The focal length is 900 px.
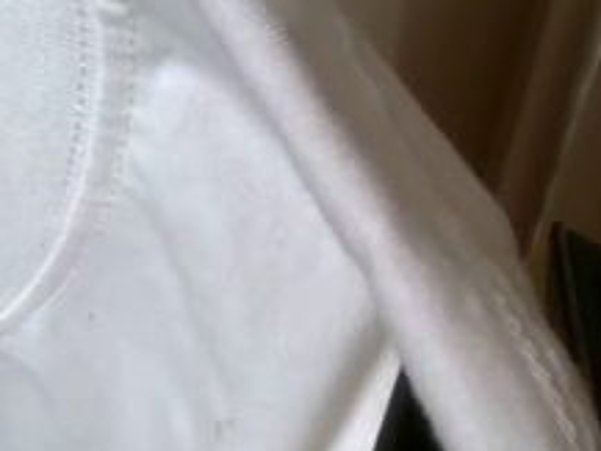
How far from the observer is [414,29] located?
966 mm

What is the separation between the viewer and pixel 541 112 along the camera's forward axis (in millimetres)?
889

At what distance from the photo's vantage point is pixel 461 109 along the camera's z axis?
1.027 m

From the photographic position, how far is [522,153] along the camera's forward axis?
946 millimetres
